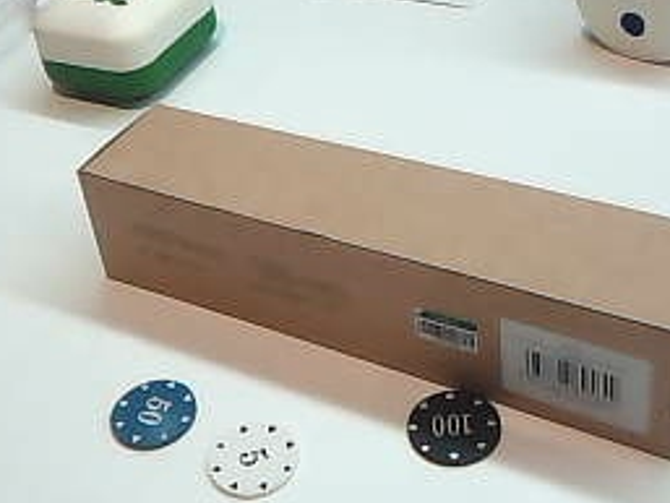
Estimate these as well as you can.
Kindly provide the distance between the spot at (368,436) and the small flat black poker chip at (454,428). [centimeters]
3.6 cm

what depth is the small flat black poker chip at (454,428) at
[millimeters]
500 mm

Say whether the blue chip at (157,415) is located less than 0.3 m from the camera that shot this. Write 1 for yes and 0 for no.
0

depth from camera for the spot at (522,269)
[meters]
0.472 m

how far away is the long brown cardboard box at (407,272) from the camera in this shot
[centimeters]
49.0 cm

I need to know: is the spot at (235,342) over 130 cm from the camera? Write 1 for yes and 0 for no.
0

